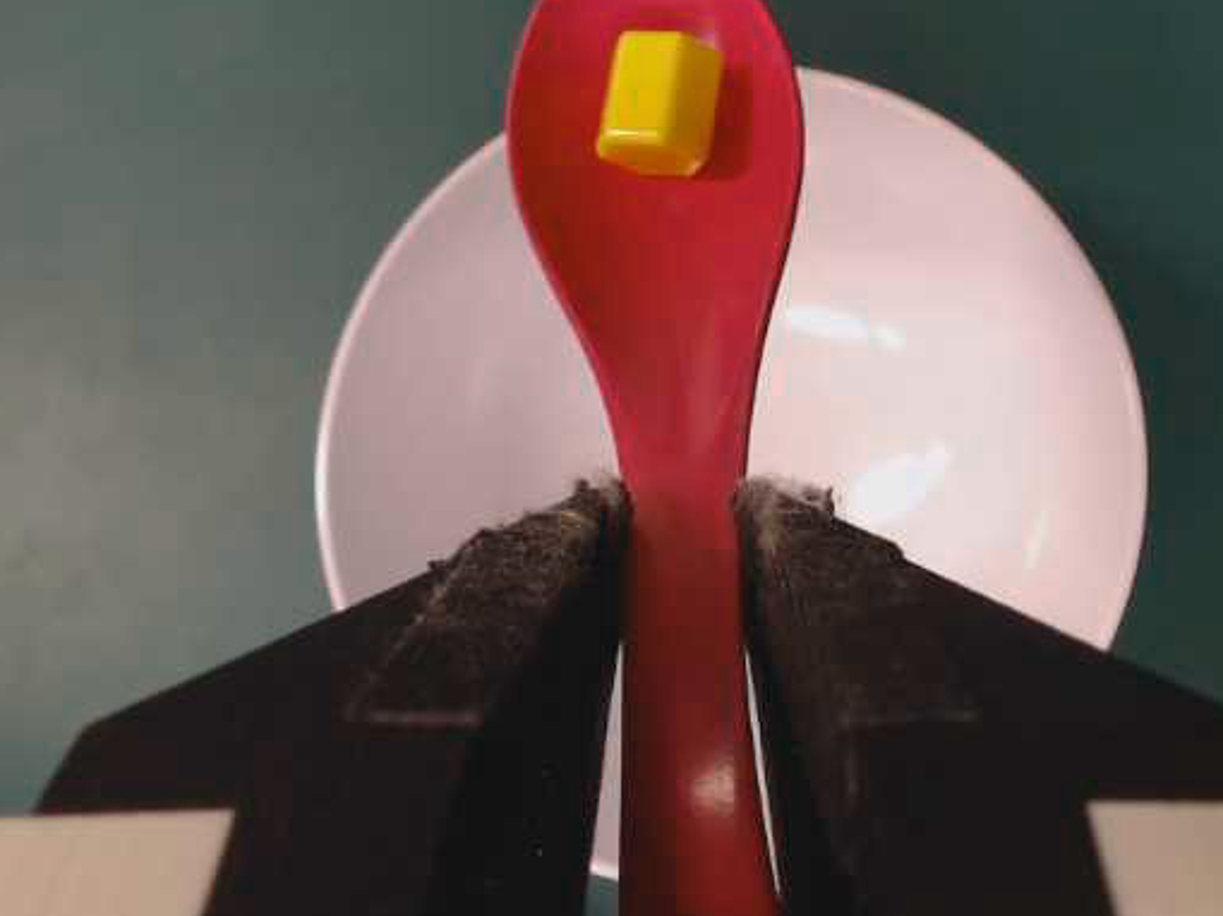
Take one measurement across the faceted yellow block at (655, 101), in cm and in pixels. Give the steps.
True span: about 1.2 cm
Endpoints: (608, 95), (715, 110)
Span in pixels = sqrt((715 - 608)^2 + (110 - 95)^2) = 108 px
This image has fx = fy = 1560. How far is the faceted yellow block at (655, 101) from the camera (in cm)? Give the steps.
Distance from the camera = focal length * true span / span in pixels = 1560 * 1.2 / 108 = 17.3 cm
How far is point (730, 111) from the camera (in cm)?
17.2
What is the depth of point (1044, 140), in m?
0.35
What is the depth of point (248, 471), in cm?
36.3
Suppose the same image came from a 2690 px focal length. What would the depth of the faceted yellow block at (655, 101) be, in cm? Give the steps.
Distance from the camera = focal length * true span / span in pixels = 2690 * 1.2 / 108 = 29.9 cm
